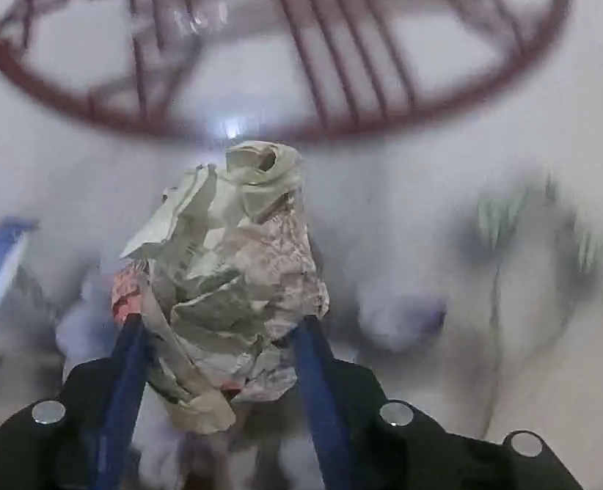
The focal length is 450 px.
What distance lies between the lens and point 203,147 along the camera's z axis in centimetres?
18.8

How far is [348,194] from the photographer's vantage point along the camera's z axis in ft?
0.603

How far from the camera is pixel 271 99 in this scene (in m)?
0.193

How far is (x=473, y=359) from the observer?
0.556 ft

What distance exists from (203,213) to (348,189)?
7.6 cm

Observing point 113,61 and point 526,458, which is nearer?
point 526,458

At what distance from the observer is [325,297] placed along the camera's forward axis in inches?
5.22

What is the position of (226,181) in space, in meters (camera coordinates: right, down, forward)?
(-0.022, -0.018, 0.129)

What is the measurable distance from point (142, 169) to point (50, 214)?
48 millimetres

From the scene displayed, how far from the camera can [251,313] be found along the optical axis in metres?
0.123

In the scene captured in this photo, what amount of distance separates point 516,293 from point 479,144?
6.7 cm

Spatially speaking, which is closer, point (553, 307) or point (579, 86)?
point (553, 307)

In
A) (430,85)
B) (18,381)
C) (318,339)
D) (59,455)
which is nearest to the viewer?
(59,455)

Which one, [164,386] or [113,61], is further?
[113,61]

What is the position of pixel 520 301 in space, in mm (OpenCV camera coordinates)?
(94, 24, 175)

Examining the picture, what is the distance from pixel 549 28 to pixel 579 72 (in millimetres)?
30

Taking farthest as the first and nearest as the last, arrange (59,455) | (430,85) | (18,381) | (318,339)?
(430,85)
(18,381)
(318,339)
(59,455)

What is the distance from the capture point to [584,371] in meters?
0.168

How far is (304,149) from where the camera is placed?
0.188 meters

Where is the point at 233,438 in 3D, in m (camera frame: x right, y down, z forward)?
(-0.024, 0.075, 0.161)

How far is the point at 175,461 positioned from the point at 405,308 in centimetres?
10.8

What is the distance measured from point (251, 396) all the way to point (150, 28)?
0.598ft

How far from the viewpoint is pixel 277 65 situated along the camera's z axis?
197 millimetres
